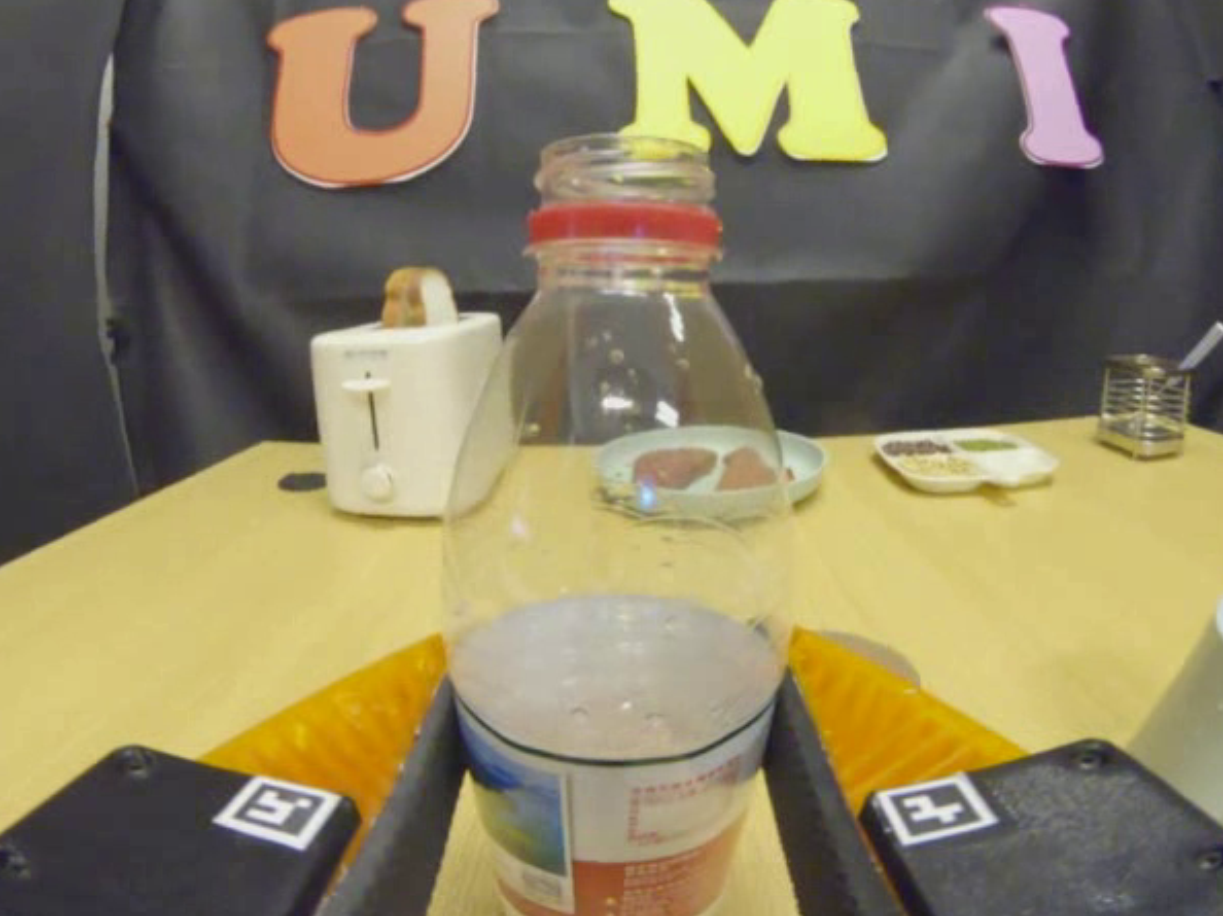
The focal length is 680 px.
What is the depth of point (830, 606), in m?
0.337
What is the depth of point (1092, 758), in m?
0.064
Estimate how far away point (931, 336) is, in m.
0.777
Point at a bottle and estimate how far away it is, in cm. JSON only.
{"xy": [622, 503], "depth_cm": 9.2}
